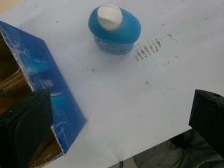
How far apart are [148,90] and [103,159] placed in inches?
8.97

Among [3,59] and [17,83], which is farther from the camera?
[3,59]

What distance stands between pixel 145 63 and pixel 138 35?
15.5 cm

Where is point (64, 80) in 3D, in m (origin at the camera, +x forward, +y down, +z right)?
(0.402, -0.010, -0.126)

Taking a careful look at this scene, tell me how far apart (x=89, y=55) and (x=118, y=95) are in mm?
129

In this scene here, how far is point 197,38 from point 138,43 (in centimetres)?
14.7

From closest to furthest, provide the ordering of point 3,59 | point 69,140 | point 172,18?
point 69,140
point 3,59
point 172,18

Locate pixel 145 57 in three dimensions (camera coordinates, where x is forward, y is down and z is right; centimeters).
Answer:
(39.5, -6.7, 8.7)

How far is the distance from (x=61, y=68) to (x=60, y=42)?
0.217 feet

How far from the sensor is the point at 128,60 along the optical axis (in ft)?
1.299

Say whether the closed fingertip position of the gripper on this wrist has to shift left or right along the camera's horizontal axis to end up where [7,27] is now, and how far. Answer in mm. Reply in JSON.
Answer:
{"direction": "left", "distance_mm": 184}

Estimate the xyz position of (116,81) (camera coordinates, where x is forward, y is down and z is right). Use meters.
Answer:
(0.401, -0.006, 0.012)

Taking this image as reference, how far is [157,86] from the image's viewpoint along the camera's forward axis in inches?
15.76

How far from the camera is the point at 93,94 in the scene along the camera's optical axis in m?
0.405

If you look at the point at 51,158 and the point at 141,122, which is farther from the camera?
the point at 141,122

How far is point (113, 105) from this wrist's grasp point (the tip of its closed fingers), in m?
0.297

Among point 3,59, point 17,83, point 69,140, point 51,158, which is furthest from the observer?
point 3,59

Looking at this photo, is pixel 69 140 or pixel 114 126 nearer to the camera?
pixel 69 140

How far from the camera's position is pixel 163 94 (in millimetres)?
402

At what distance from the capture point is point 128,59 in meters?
0.396

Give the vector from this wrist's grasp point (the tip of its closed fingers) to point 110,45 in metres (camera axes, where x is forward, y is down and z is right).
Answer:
(0.162, -0.078, -0.007)

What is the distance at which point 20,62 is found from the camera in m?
0.235

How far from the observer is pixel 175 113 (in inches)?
15.96

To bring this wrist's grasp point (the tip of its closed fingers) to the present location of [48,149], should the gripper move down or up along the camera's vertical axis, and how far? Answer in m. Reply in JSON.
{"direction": "down", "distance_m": 0.117}

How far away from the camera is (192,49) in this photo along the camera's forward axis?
391 mm

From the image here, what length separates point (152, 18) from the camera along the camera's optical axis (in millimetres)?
386

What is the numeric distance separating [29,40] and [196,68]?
40.0 cm
